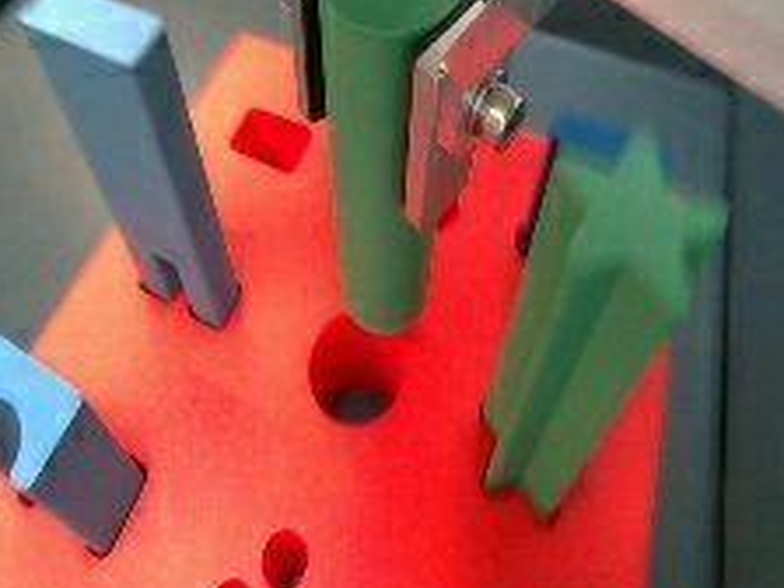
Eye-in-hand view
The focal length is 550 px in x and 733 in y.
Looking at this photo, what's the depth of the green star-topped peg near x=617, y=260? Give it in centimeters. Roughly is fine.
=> The depth is 11 centimeters.
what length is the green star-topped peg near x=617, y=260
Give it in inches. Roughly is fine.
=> It comes to about 4 inches.
